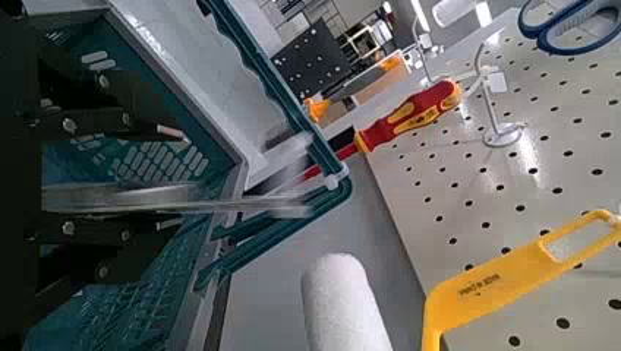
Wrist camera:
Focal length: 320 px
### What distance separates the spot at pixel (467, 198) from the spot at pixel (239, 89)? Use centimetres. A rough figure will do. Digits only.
306

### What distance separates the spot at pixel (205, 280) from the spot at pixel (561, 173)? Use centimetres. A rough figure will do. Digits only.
28

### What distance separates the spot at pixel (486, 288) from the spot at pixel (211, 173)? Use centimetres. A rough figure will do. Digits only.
29

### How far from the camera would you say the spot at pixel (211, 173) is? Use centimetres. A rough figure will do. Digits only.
36

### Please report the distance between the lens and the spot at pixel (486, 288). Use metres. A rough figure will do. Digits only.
0.15

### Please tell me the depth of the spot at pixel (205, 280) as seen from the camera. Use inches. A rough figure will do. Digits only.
8

